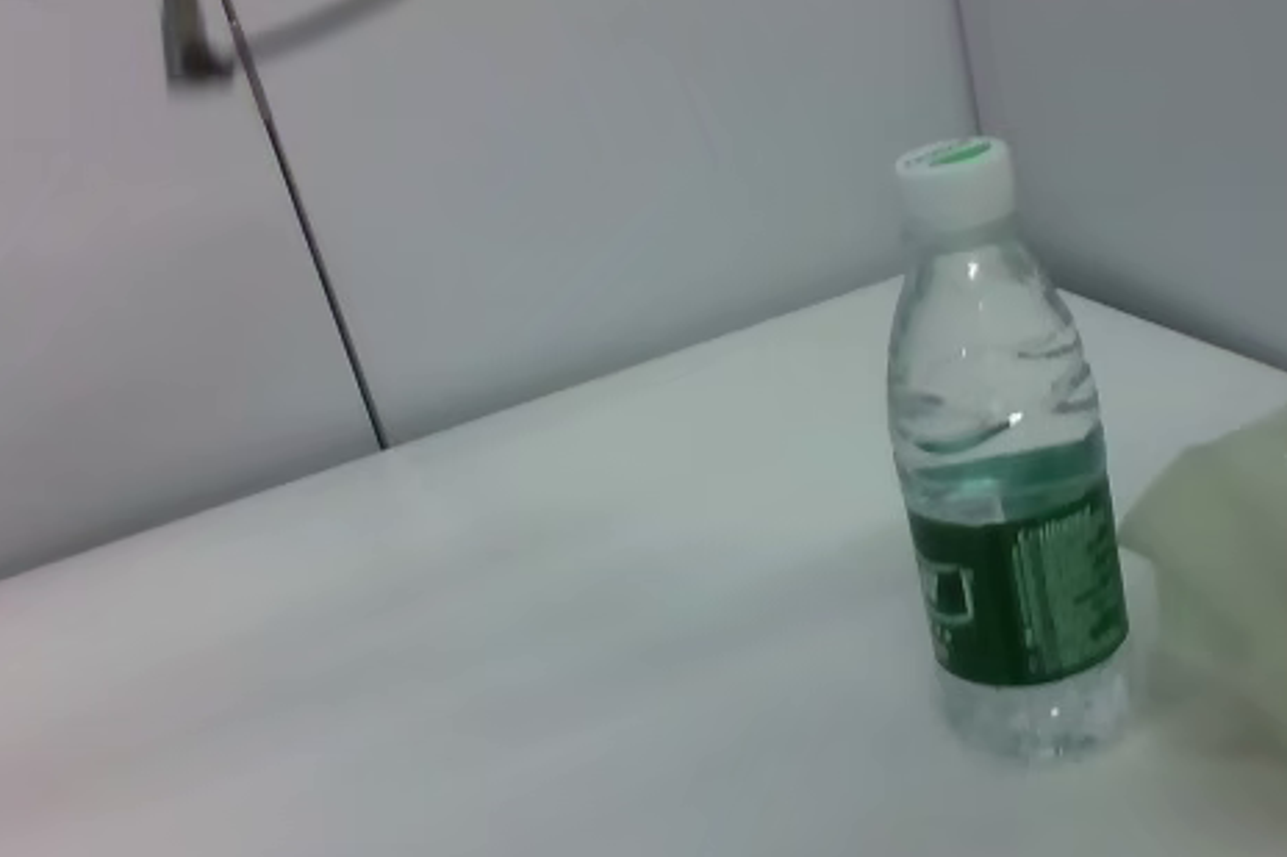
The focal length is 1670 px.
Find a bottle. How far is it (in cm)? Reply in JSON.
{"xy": [997, 434], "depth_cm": 45.5}
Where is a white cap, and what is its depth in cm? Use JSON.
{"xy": [955, 181], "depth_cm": 43.7}
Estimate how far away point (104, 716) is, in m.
0.646
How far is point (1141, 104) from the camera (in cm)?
76.6
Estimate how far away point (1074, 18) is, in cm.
79.3
